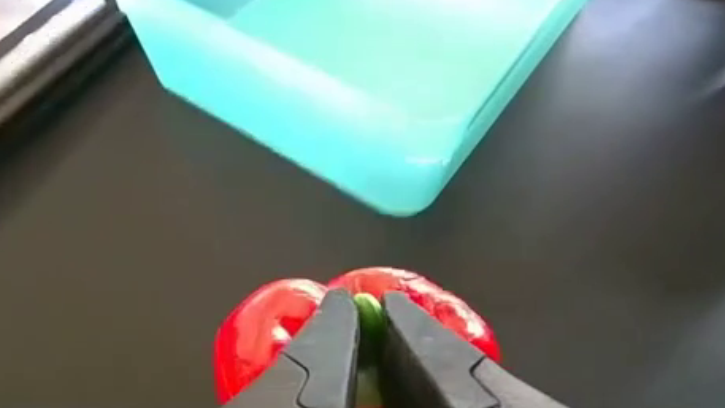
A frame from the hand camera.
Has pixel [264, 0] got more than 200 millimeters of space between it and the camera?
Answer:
yes
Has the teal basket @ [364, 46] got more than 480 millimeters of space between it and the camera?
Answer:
no
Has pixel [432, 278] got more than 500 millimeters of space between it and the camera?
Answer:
no
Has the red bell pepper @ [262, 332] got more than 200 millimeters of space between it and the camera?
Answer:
no
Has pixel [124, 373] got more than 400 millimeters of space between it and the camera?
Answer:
no
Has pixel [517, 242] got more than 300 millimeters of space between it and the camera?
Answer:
no
